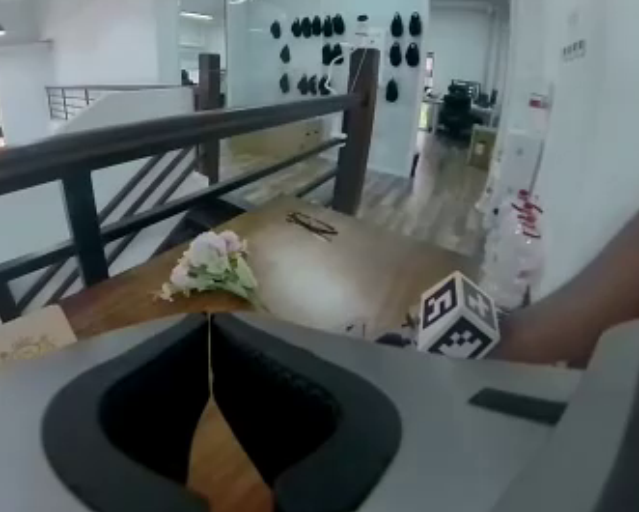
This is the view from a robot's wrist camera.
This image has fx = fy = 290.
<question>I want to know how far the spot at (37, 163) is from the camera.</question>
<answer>1 foot</answer>
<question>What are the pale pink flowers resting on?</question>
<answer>The pale pink flowers are lying on the brown wooden table.</answer>
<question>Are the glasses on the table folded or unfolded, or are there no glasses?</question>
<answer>They look folded</answer>
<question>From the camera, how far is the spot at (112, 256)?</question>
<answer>6 feet</answer>
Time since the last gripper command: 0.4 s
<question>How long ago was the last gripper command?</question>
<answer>The last gripper command was 0.4 s ago.</answer>
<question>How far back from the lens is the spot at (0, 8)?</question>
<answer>6 feet</answer>
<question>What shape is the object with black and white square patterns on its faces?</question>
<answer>A cube</answer>
